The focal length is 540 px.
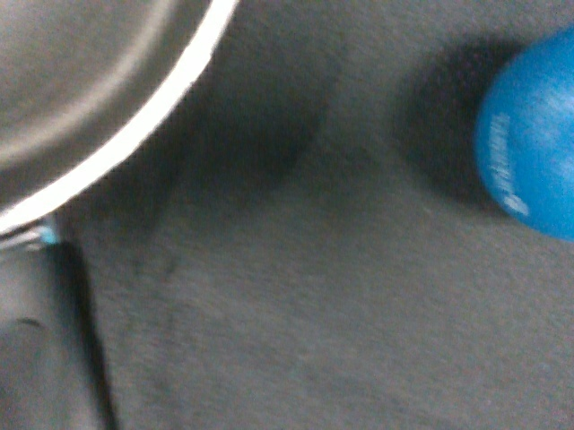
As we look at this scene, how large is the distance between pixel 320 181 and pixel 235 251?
1.51 inches

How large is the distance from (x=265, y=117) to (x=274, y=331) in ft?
0.243

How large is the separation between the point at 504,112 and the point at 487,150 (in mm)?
12

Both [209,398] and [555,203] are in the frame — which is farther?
[209,398]

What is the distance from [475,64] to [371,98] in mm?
37

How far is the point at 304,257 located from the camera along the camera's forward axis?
188 millimetres

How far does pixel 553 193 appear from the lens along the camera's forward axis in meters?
0.138

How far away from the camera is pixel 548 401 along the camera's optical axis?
0.187 m

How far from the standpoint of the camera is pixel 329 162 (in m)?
0.188

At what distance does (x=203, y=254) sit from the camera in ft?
0.620

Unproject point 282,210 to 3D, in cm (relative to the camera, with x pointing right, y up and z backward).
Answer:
(-0.2, 0.2, -18.9)

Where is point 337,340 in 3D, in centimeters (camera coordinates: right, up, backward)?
(1.7, -4.3, -18.8)

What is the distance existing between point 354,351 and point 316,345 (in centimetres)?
1.3

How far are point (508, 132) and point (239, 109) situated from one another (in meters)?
0.088

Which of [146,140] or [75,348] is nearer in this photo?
[75,348]

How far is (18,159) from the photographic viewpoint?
0.183 metres

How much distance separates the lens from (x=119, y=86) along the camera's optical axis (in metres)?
0.184

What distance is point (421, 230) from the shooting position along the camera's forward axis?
0.188 metres

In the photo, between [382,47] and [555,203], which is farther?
[382,47]

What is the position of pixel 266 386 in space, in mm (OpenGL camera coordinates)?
(-7, -59, -189)

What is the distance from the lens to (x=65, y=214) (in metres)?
0.190
